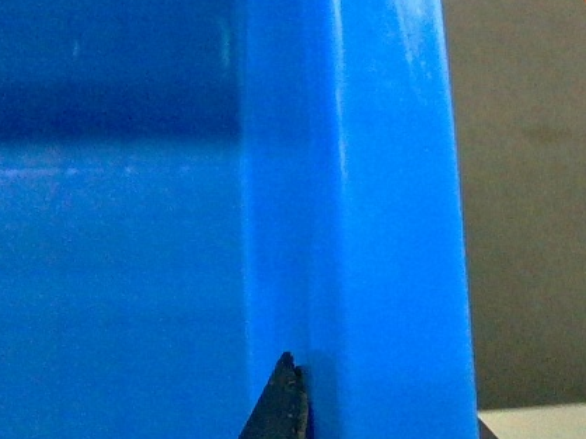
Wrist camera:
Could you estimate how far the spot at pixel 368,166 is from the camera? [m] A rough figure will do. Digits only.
0.07
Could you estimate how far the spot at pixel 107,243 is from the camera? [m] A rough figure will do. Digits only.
0.21
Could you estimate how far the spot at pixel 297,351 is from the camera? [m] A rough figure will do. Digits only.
0.10
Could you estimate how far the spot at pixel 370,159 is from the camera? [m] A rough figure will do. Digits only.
0.07
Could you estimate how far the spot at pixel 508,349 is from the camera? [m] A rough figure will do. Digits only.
0.35
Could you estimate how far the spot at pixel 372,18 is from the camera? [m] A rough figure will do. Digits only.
0.07
